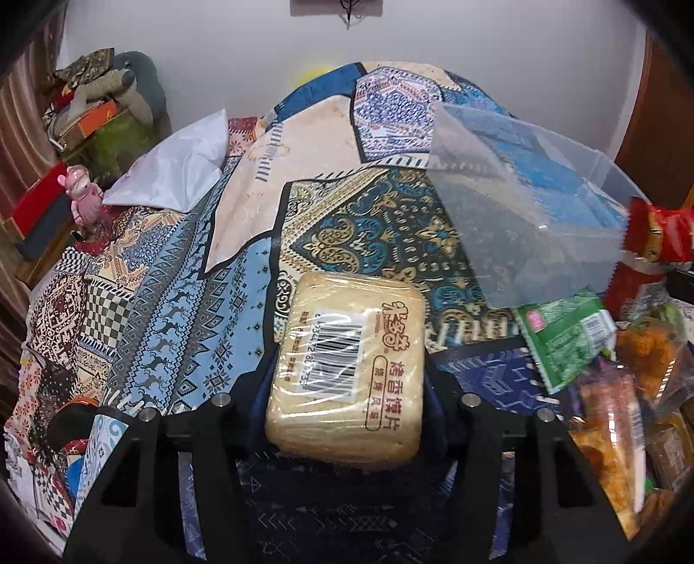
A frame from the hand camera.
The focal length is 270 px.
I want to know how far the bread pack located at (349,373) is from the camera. 0.088 m
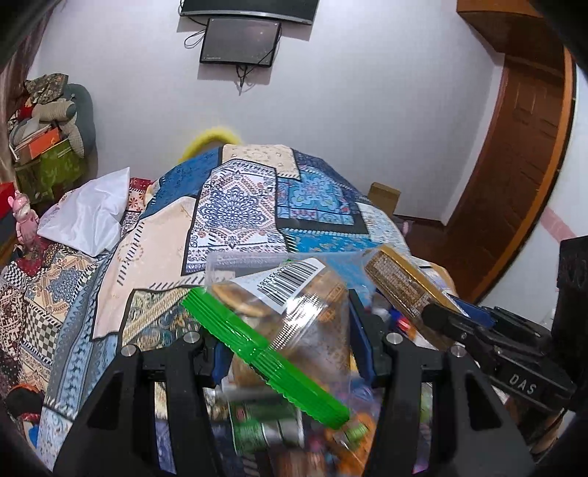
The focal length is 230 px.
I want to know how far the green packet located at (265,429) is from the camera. 0.143 m
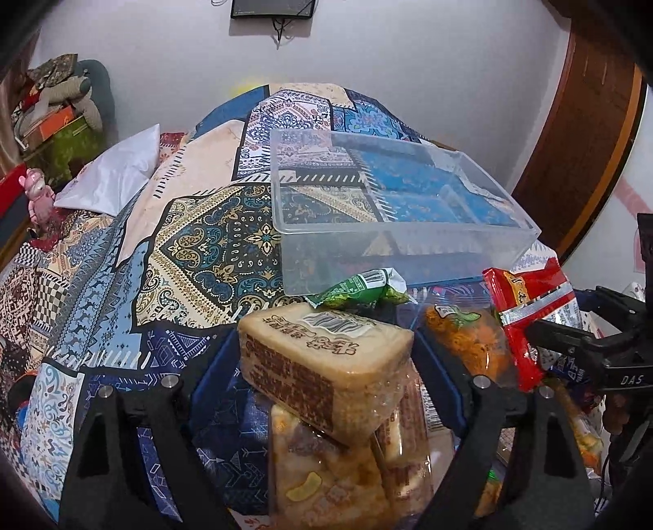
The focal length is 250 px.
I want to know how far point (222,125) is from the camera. 0.373 m
